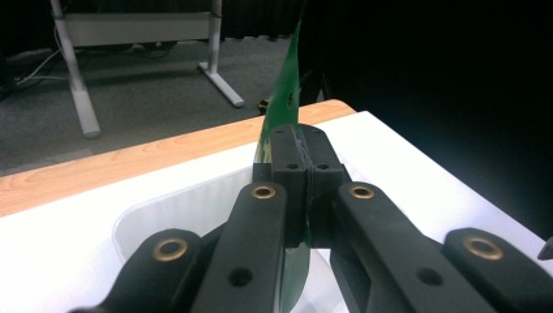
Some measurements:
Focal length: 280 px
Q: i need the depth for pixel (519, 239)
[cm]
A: That's 41.0 centimetres.
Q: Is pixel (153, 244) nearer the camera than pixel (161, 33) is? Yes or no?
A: Yes
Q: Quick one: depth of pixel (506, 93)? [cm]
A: It's 75.5 centimetres away.
